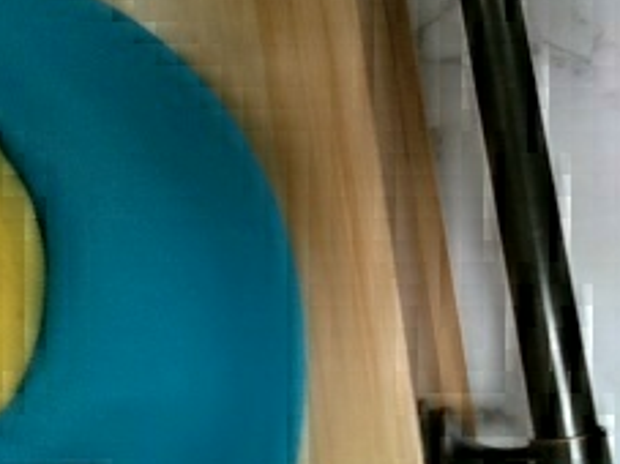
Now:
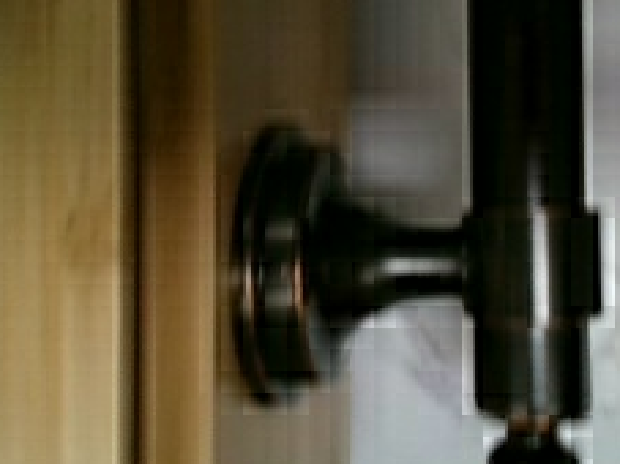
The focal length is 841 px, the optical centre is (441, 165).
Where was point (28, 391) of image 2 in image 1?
out of view
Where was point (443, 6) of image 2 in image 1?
hidden
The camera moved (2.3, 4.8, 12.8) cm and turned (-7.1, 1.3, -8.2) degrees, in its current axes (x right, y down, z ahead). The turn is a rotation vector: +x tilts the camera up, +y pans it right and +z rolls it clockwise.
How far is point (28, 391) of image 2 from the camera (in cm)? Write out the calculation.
Same point in image 1: out of view, so can't triangulate
Depth by eye ≈ 11.5 cm
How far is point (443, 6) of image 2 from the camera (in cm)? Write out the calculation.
Same point in image 1: hidden, so can't triangulate
Depth by eye ≈ 24.2 cm
